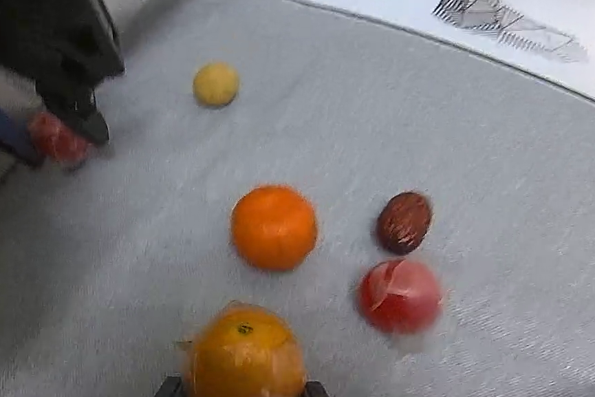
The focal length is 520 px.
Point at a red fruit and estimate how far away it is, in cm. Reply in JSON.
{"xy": [399, 296], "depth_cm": 18.8}
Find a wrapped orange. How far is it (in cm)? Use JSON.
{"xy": [244, 366], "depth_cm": 13.0}
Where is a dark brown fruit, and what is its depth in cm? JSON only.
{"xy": [404, 221], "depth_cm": 21.8}
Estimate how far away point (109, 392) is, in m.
0.196
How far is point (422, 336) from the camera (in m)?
0.200
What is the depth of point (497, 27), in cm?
32.5
